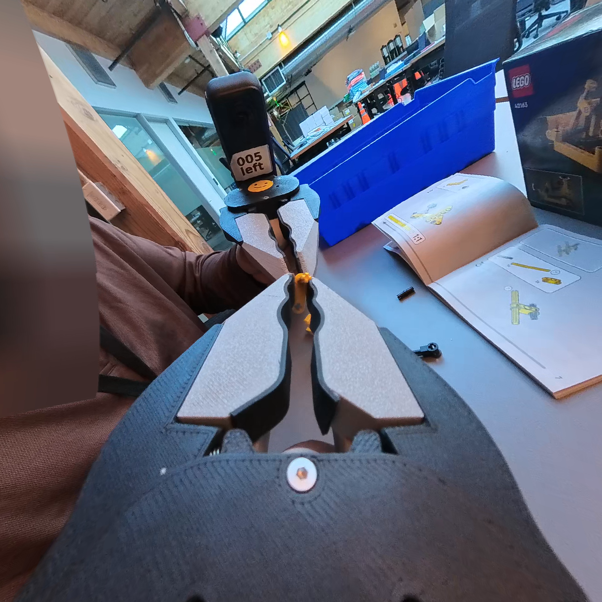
<question>For the log: distance between the short black plastic pin @ (405, 292) and the spot at (265, 117) (metres)? Tell me briefly.</question>
<answer>That's roughly 0.197 m.</answer>
<question>Give an estimate of the distance between the spot at (589, 463) and the spot at (429, 334). Measure in metres. Tell me briefly.</question>
<answer>About 0.102 m apart.</answer>
<question>whats closer to the camera the spot at (43, 478) or the spot at (444, 116)
Tell me briefly.</question>
<answer>The closer one is the spot at (43, 478).</answer>
<question>In terms of depth, which comes first from the camera: the spot at (541, 307) or the spot at (447, 302)? Tell me briefly.</question>
<answer>The spot at (541, 307), I think.</answer>
<question>So how much further back is the short black plastic pin @ (405, 292) than the spot at (589, 463), then (metres)? Tell me briefly.</question>
<answer>Around 0.131 m deeper.</answer>
<question>I'm wondering how far the spot at (447, 302) is from the spot at (43, 478). Measure in metres. Tell me briefly.</question>
<answer>Just about 0.349 m.</answer>
<question>depth from camera for the spot at (265, 117)
Measure in metres. Tell me briefly.</question>
<answer>Its depth is about 0.214 m.</answer>
<question>The spot at (541, 307) from the spot at (444, 116), distance (metres)? Tell me briefly.</question>
<answer>Around 0.288 m.</answer>
